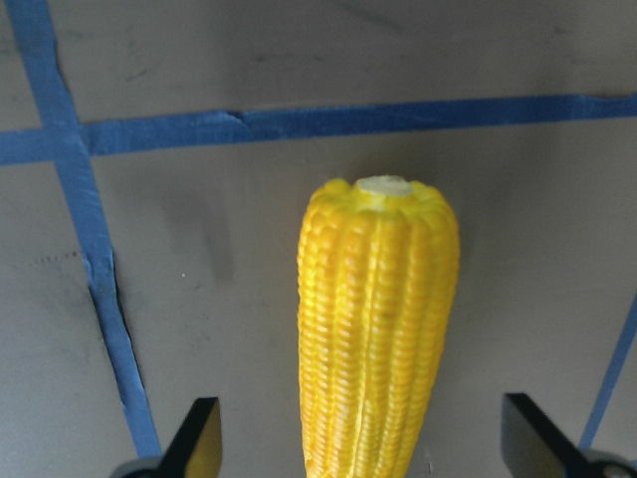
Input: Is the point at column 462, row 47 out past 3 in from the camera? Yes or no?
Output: Yes.
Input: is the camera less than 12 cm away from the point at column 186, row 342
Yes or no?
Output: No.
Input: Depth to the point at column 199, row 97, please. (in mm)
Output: Approximately 140 mm.
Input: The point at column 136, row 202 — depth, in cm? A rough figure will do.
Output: Approximately 15 cm.
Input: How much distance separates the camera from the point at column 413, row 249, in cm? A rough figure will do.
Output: Approximately 13 cm.
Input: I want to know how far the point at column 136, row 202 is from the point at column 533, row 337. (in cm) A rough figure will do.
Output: Approximately 19 cm.
